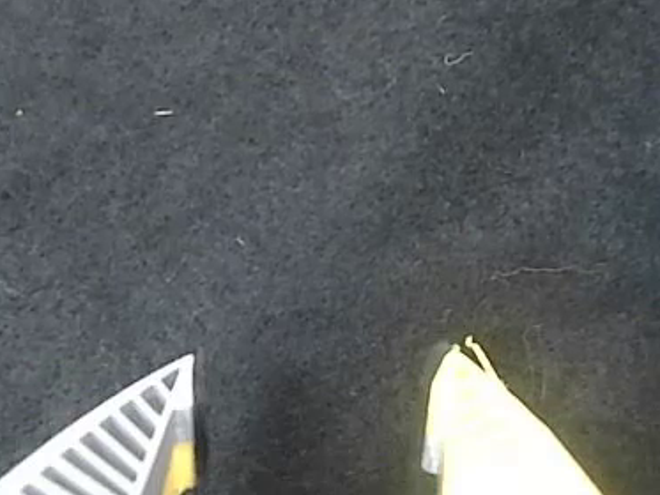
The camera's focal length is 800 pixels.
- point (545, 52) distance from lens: 16.1 cm
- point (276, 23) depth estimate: 15.5 cm
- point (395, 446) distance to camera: 14.6 cm
